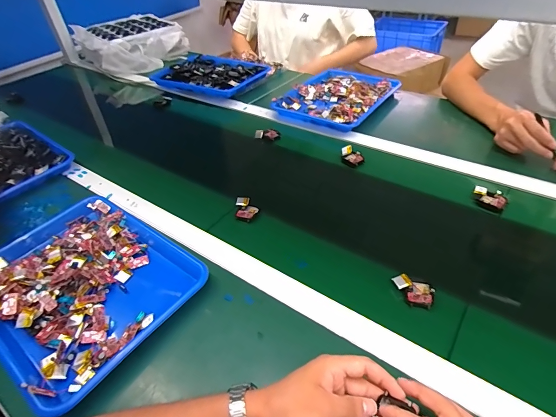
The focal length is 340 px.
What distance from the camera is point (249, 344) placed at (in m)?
0.437

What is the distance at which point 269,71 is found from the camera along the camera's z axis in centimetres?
105.6

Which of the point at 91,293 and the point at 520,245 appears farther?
the point at 520,245

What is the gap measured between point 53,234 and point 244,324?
389mm

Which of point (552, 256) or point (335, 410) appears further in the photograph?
point (552, 256)

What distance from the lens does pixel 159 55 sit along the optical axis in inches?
47.65

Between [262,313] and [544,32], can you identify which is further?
[544,32]

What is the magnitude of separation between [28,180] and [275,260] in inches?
20.88

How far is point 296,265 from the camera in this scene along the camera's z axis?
57.6 cm

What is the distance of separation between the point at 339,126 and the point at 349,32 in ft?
1.897

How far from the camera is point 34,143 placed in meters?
0.805

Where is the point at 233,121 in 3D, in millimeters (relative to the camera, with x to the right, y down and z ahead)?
(-131, -257, 1015)

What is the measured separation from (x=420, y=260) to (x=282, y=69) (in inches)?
29.28

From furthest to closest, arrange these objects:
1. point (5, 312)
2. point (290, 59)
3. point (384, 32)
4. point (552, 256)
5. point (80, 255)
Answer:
point (384, 32), point (290, 59), point (552, 256), point (80, 255), point (5, 312)

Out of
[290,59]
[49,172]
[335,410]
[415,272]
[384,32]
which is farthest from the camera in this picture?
[384,32]

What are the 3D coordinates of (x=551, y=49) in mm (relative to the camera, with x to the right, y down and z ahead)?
(602, -351, 755)

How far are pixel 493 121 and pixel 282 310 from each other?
63.2cm

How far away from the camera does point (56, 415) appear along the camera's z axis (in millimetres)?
370

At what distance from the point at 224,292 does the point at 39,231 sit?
356 millimetres

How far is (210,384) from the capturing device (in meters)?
0.407

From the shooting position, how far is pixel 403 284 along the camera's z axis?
475 millimetres

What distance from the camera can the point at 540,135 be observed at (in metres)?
0.626

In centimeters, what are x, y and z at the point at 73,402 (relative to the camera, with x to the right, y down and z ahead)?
(-22.4, 21.3, 37.6)
